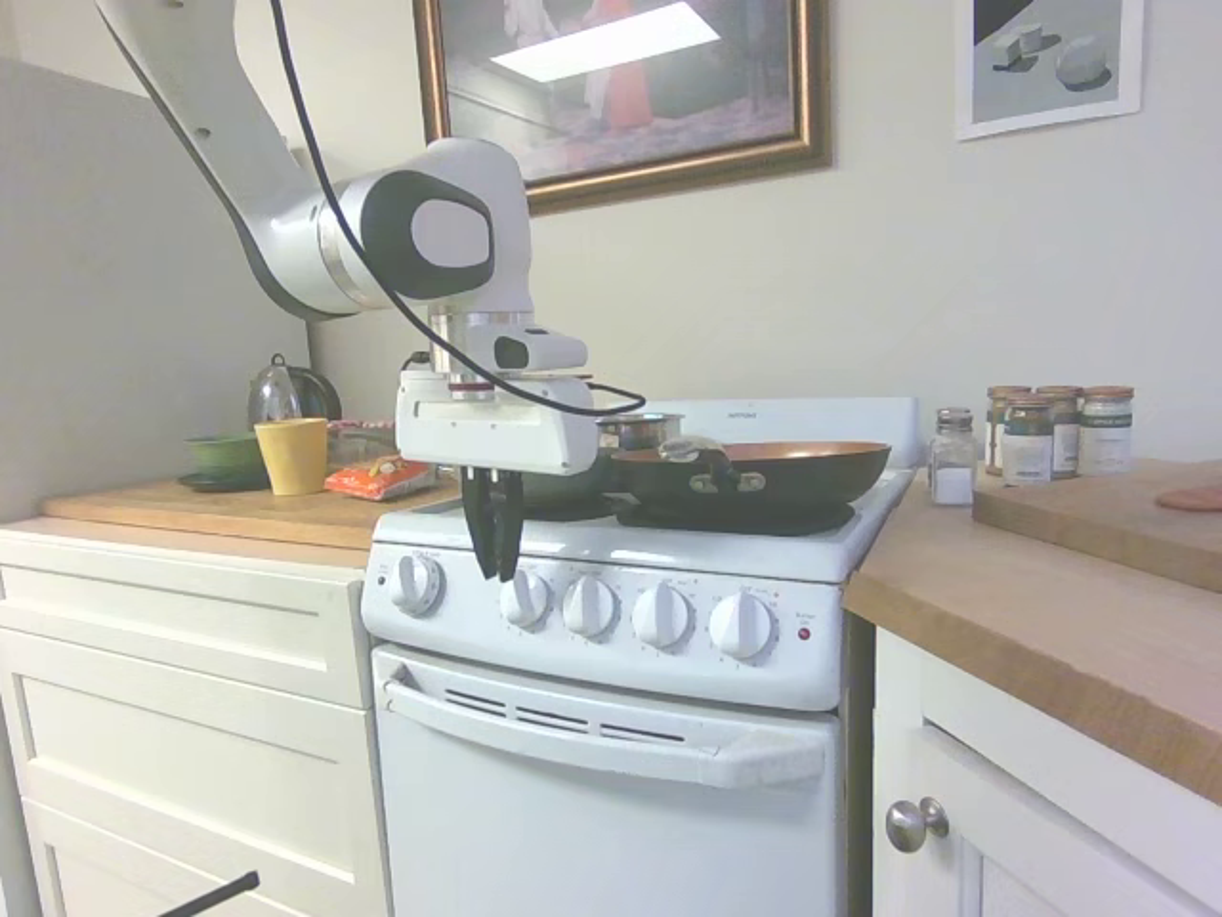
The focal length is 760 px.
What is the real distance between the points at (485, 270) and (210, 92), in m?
0.206
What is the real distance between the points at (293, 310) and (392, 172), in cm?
14.9
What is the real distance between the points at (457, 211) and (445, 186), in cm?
1.8
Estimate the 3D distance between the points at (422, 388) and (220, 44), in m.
0.275
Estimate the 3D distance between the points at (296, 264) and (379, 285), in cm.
7.4
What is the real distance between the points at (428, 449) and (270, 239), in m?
0.204
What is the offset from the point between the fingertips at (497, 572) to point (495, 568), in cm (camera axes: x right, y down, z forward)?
0.1, -0.5, -1.5
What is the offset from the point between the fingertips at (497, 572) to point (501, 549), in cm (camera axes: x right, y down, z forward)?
0.6, -2.2, -1.8
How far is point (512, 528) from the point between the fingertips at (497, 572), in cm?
4.3
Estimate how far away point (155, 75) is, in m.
0.469
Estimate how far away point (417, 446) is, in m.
0.658
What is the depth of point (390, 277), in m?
0.498
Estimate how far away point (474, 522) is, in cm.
64.1
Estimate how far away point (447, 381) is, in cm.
62.7
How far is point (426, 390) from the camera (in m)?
0.642
